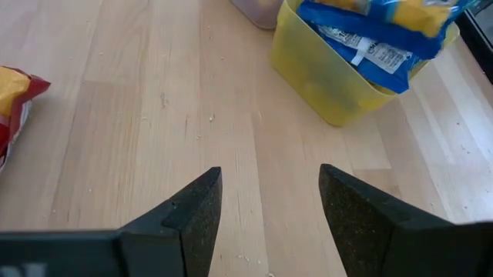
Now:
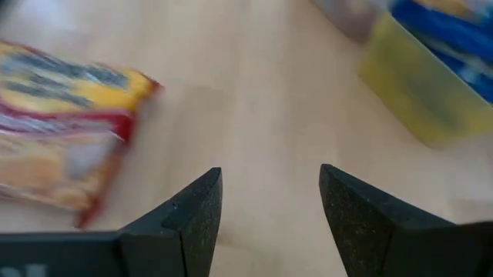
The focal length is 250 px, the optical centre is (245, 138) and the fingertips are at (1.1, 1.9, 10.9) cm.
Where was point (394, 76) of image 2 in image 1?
[300, 64]
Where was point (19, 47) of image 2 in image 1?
out of view
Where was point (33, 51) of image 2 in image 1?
out of view
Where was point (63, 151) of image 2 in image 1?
out of view
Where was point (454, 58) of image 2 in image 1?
[350, 47]
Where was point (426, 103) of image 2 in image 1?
[328, 88]
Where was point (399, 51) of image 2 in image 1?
[301, 41]
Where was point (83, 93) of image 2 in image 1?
out of view
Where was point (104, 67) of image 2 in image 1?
out of view
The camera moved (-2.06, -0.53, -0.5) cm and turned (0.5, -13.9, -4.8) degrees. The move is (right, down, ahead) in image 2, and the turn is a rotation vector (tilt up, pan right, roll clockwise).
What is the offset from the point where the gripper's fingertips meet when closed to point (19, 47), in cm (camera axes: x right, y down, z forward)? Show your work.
In image 1: out of view, so can't triangulate
Estimated depth ≈ 18.3 cm
Right of the camera ≈ -16.7 cm
Down from the camera ≈ -6.7 cm
Offset = (right, down, depth) - fingertips = (-16.7, -6.7, 18.3) - (1.1, 1.9, 10.9) = (-17.8, -8.6, 7.4) cm
Between the fingers? no
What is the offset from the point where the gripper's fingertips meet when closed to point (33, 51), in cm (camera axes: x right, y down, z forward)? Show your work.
In image 1: out of view, so can't triangulate
Estimated depth ≈ 18.3 cm
Right of the camera ≈ -15.7 cm
Down from the camera ≈ -6.5 cm
Offset = (right, down, depth) - fingertips = (-15.7, -6.5, 18.3) - (1.1, 1.9, 10.9) = (-16.8, -8.4, 7.4) cm
Between the fingers? no
